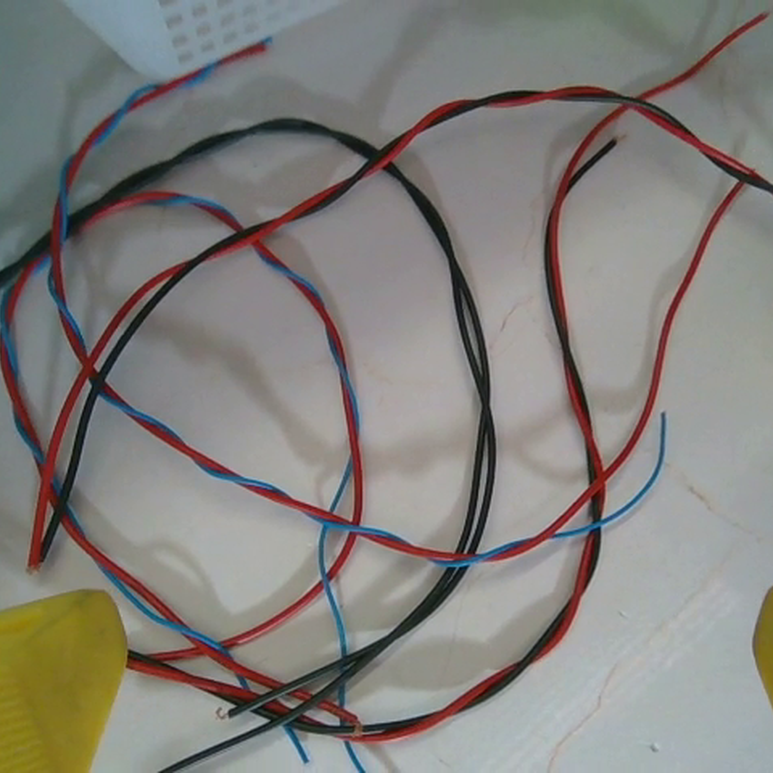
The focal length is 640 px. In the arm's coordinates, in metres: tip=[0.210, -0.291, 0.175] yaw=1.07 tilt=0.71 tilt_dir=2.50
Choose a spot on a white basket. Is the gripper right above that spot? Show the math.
White basket: at (166, 39)
Going straight down, the gripper lands at: (390, 579)
Offset right in the image: about -0.091 m
Offset up in the image: about 0.204 m
Image right, in the arm's axes = (cos(yaw), sin(yaw)) = (cos(1.07), sin(1.07)) = (0.480, 0.877)
Image up, in the arm's axes = (-sin(yaw), cos(yaw)) = (-0.877, 0.480)
Move = offset right * image right + offset up * image up = -0.091 * (0.480, 0.877) + 0.204 * (-0.877, 0.480) = (-0.223, 0.018) m
New position = tip + move = (0.210, -0.291) + (-0.223, 0.018) = (-0.013, -0.273) m
Distance to move = sqrt((-0.223)^2 + 0.018^2) = 0.224 m
Lined up (within 0.02 m)? 0.224 >= 0.02, so no
